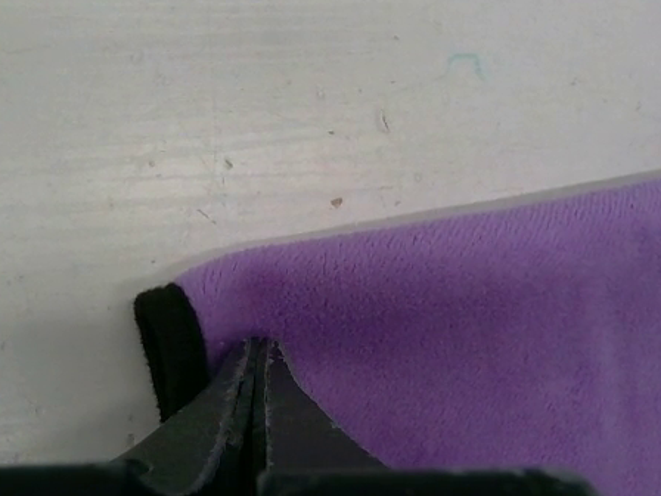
Range to the spot at (75, 139), in centimeters?
13.9 centimeters
So how far away from us is the spot at (585, 448) in this picture, in centimeters?
18.5 centimeters
Which is nearer in depth, the spot at (499, 380) or the spot at (590, 101)?
the spot at (499, 380)
Find the depth of the spot at (639, 433). Answer in centimeters.
19.4 centimeters
Hey, which is nearer the camera, the spot at (254, 347) or the spot at (347, 285)?
the spot at (254, 347)
